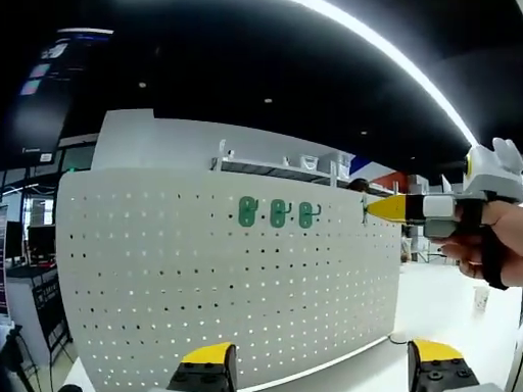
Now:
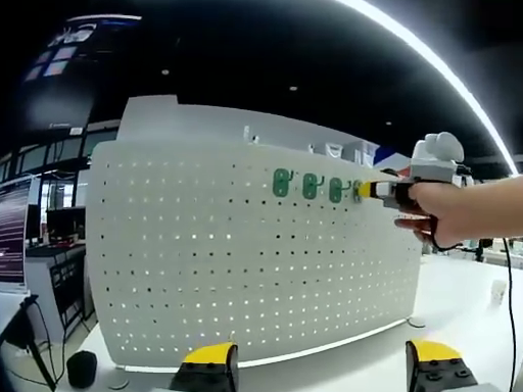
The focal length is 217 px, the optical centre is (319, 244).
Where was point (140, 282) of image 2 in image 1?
[115, 319]
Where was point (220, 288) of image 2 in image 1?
[193, 323]
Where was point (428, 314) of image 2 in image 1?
[409, 329]
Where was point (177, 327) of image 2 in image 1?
[155, 362]
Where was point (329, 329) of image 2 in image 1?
[308, 355]
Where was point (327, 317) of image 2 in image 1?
[305, 344]
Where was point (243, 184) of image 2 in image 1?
[209, 215]
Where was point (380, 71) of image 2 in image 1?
[355, 81]
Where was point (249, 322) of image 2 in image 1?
hidden
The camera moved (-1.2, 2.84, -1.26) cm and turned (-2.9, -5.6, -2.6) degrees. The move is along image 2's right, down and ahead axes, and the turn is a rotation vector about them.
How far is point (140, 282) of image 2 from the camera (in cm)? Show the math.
Same point in image 1: (115, 319)
Lens distortion: too large to triangulate
Depth ≈ 22.8 cm
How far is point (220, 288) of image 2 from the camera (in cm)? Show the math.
Same point in image 1: (193, 323)
Lens distortion: too large to triangulate
Depth ≈ 29.5 cm
